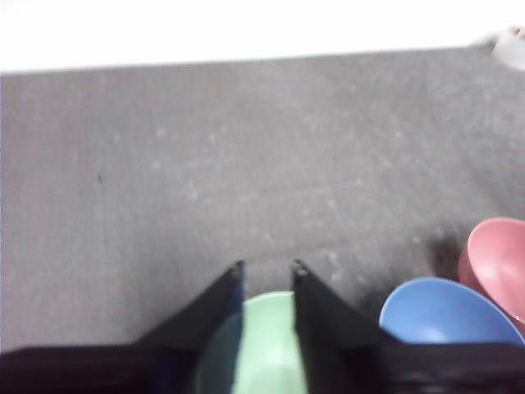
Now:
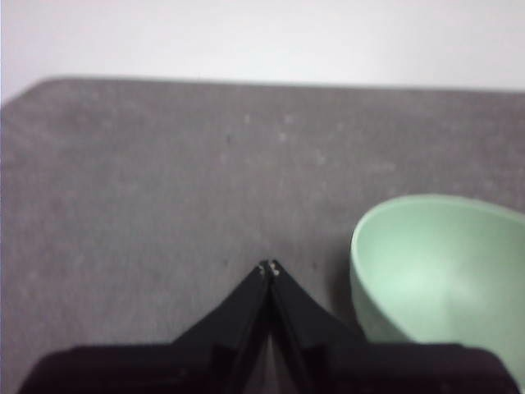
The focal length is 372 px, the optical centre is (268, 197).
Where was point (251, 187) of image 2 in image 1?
[128, 247]
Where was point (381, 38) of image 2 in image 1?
[248, 14]
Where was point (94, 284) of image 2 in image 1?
out of view
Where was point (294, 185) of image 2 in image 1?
[168, 234]
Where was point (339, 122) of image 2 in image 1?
[211, 131]
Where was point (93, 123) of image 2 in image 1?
out of view
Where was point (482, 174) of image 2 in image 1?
[329, 188]
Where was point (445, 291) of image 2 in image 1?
[281, 345]
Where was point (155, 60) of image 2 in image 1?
out of view
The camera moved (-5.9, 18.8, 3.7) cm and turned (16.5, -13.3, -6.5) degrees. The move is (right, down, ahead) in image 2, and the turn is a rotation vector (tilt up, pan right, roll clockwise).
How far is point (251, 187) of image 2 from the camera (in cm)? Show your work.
Match in image 1: (128, 247)
Lens distortion: small
Corrected for the turn = (128, 247) rotated by (-16.5, 13.3, 6.5) degrees = (203, 345)
Shift in y = 345 - 187 = 158 px
Pixels from centre = 345 - 197 = 148 px
Depth = (focal length × move down - pixels from centre × move ahead) / shift = (372 × 18.8 - 148 × 3.7) / 158 = (6993.6 - 547.6) / 158 = 6446 / 158 = 40.8 cm
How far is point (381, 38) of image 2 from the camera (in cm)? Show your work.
Match in image 1: (248, 14)
Lens distortion: small
Corrected for the turn = (248, 14) rotated by (-16.5, 13.3, 6.5) degrees = (347, 135)
Shift in y = 135 - 38 = 97 px
Pixels from centre = 135 - 197 = -62 px
Depth = (focal length × move down - pixels from centre × move ahead) / shift = (372 × 18.8 - (-62) × 3.7) / 97 = (6993.6 - (-229.4)) / 97 = 7223 / 97 = 74.5 cm
